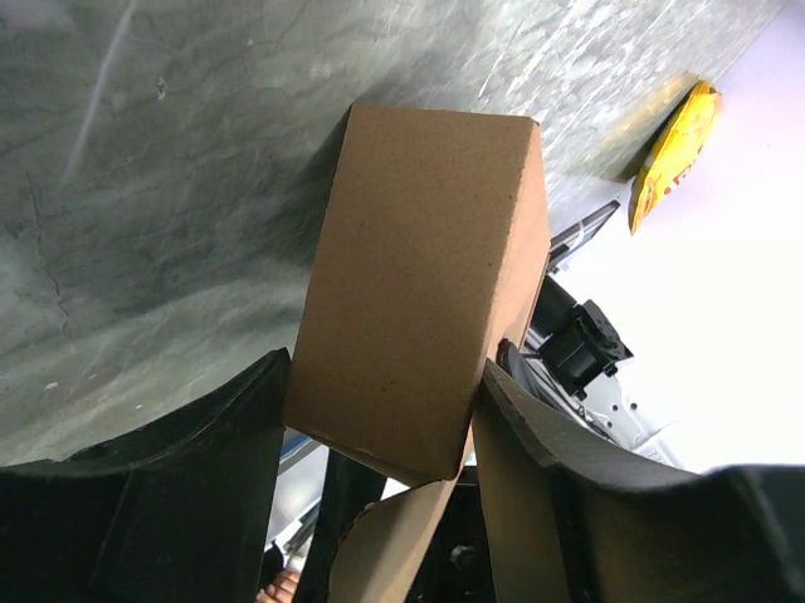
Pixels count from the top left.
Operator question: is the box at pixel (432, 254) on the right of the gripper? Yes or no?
Yes.
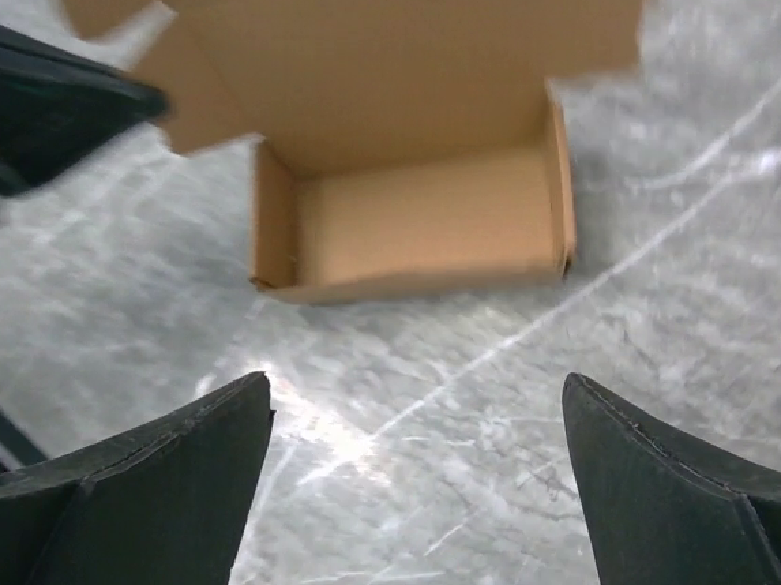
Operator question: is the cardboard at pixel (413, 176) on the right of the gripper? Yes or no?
No.
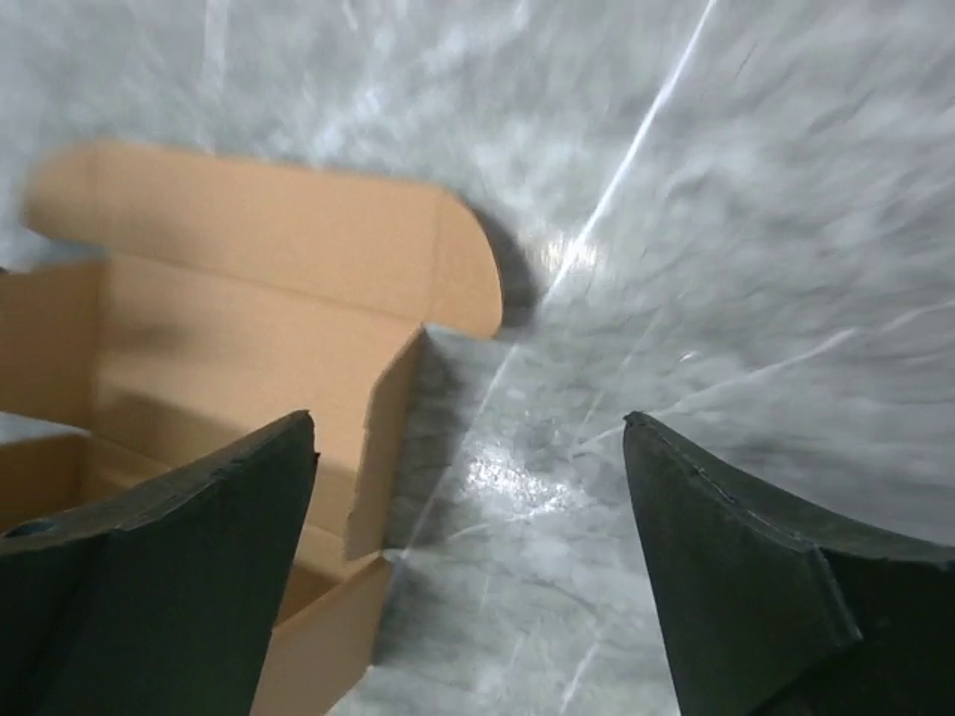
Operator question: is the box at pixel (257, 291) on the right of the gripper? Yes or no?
No.
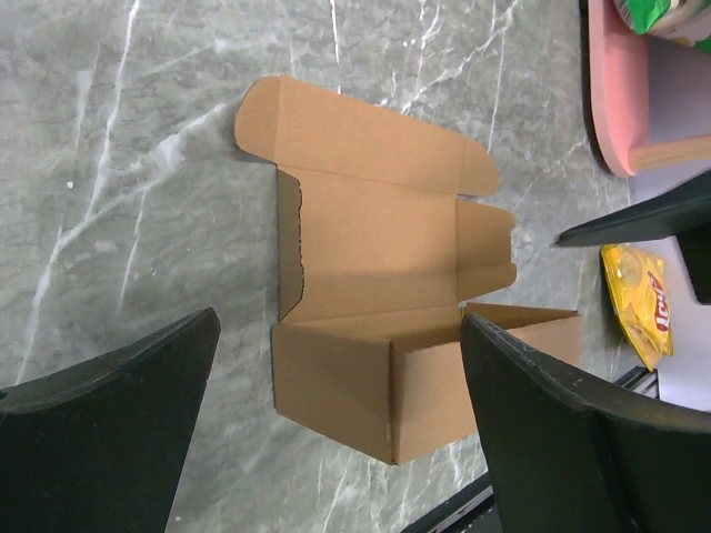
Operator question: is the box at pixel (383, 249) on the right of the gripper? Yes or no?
Yes.
